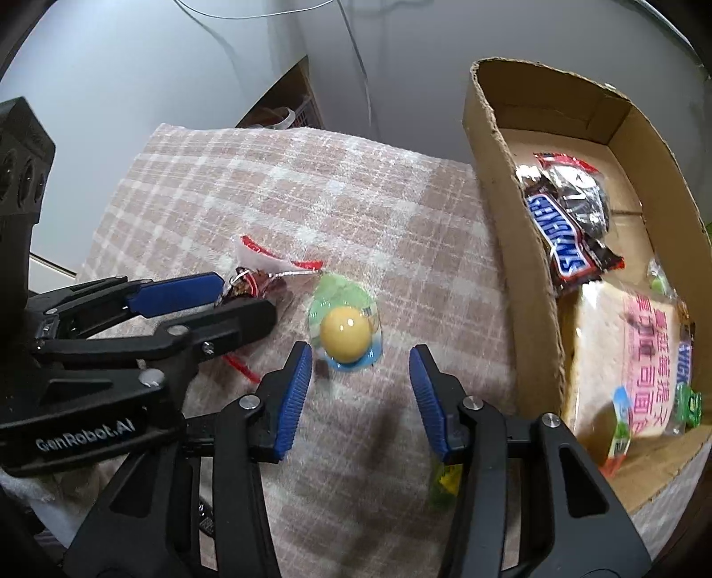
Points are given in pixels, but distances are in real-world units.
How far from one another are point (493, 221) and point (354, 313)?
100mm

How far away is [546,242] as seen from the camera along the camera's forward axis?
10.0 cm

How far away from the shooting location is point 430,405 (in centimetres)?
8.4

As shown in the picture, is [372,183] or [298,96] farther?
[298,96]

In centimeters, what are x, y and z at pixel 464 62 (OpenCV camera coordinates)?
(19.8, -40.7, 36.0)

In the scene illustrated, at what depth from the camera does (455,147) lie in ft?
1.93

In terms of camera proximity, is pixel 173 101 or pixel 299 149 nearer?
pixel 299 149

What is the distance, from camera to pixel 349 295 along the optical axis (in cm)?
14.9

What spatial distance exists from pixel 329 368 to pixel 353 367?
0.044 ft

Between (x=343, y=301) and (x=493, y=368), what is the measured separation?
0.293ft

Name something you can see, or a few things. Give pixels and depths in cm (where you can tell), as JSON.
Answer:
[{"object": "green wrapper", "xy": [345, 331], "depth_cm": 13.0}, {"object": "cardboard box", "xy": [503, 214], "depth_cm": 11.8}, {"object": "pink-printed bread pack", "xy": [632, 360]}]

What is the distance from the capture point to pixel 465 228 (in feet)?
0.50

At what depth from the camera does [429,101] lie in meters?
0.49

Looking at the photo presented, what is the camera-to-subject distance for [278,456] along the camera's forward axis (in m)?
0.06

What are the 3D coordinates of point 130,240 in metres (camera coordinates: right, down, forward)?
(-0.223, -0.039, 0.198)

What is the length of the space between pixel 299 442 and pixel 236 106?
0.52m

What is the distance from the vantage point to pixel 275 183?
0.598ft

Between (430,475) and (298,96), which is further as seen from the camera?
(298,96)
